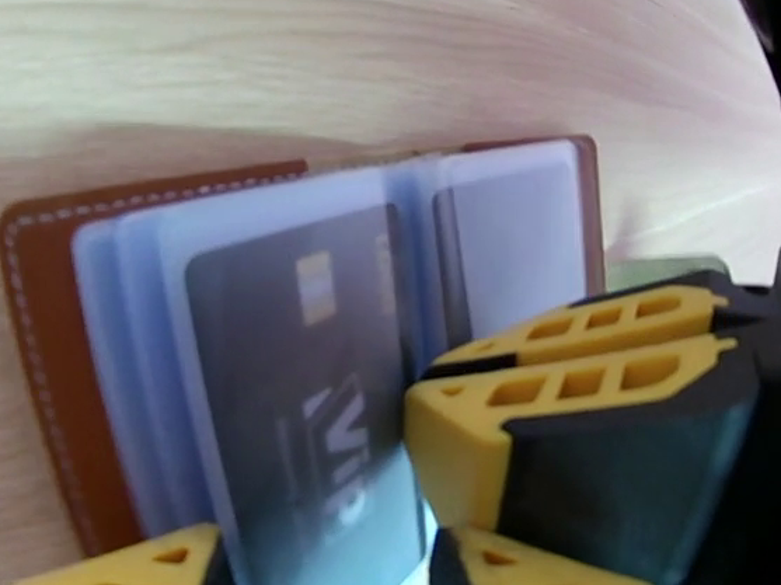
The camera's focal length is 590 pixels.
Operator: whats the distance gripper tips -> the dark card at (306,383)
Use centimetres. Roughly is fine.
Robot: 3 cm.
